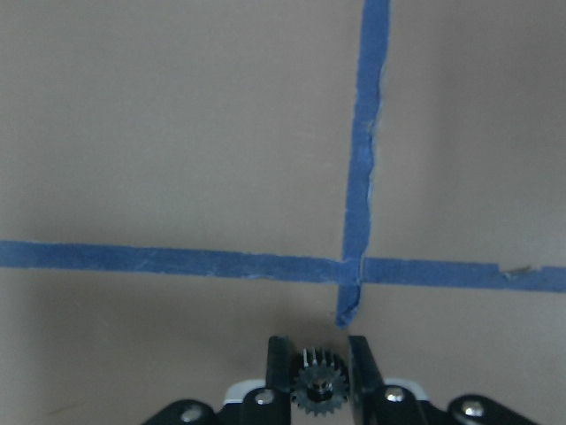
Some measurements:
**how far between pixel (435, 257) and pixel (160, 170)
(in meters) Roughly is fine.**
0.11 meters

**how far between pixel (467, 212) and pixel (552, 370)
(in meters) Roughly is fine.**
0.08 meters

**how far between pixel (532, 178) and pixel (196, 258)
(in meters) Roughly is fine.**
0.14 meters

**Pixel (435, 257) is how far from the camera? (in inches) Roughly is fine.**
7 inches

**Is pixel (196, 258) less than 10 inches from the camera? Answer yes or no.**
yes

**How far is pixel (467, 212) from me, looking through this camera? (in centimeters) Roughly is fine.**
16 centimeters

